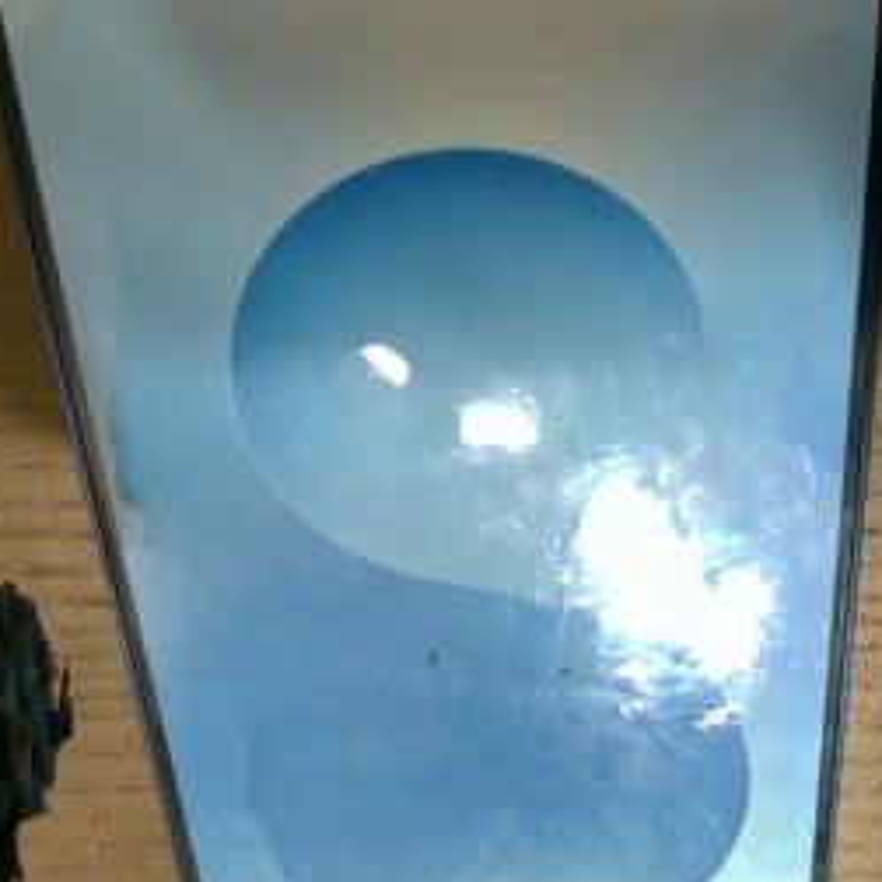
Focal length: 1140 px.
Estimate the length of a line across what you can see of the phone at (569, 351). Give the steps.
Actual size ~ 7.6 cm
Endpoints: (57, 351), (873, 351)
Size in the image = 873 - 57 = 816 px
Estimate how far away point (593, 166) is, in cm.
9.9
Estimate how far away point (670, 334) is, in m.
0.105
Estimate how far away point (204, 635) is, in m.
0.117
